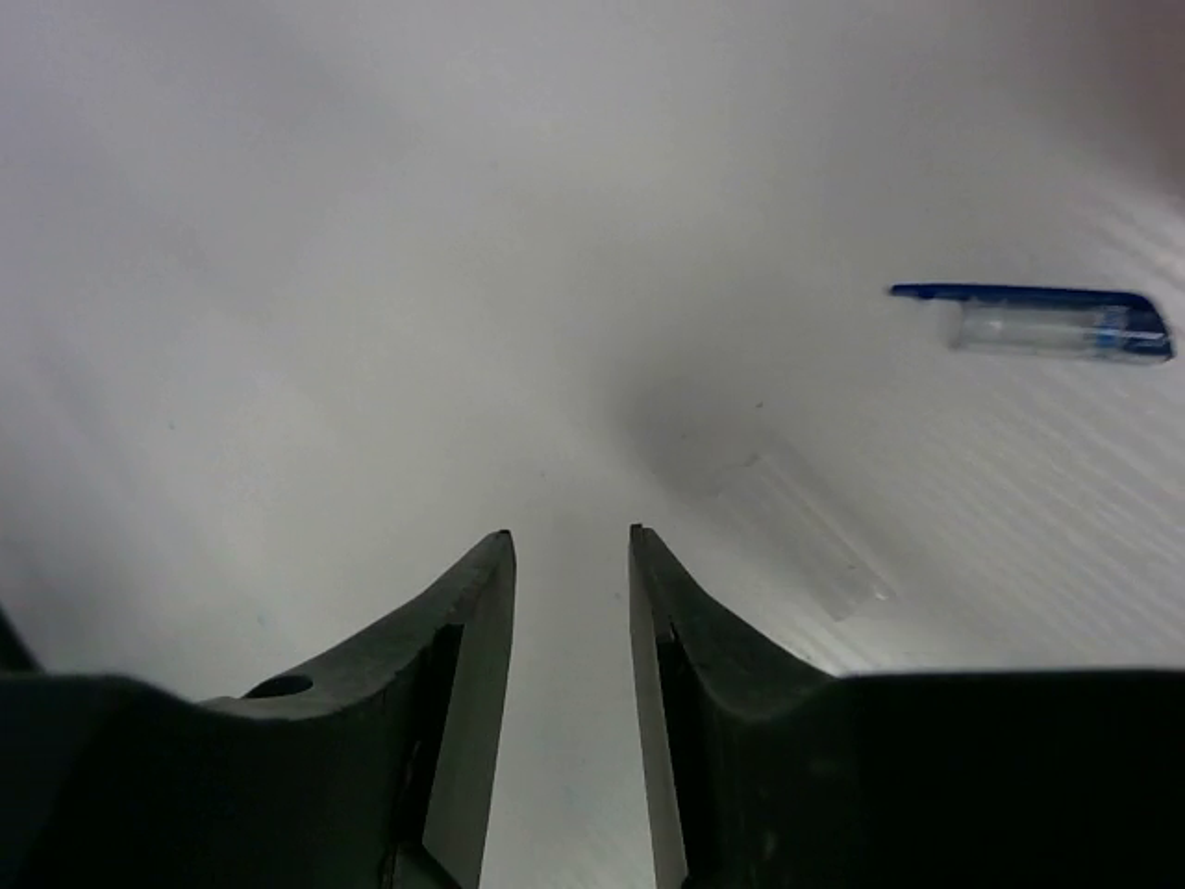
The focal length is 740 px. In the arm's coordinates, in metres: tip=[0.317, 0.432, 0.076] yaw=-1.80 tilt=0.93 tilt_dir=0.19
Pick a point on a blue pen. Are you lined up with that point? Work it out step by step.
Blue pen: pixel (1104, 325)
Going straight down, the gripper lands at: (661, 516)
Error right in the picture ≈ 0.095 m
Error up in the picture ≈ 0.043 m
Picture right, in the arm's axes = (cos(yaw), sin(yaw)) = (cos(-1.80), sin(-1.80)) = (-0.227, -0.974)
Picture up, in the arm's axes = (-sin(yaw), cos(yaw)) = (0.974, -0.227)
Move = error right · picture right + error up · picture up = 0.095 · (-0.227, -0.974) + 0.043 · (0.974, -0.227) = (0.020, -0.102) m
New position = tip + move = (0.317, 0.432) + (0.020, -0.102) = (0.337, 0.330) m
Length of the move = √(0.020² + (-0.102)²) = 0.104 m
Lined up (within 0.02 m)? 0.104 ≥ 0.02, so no
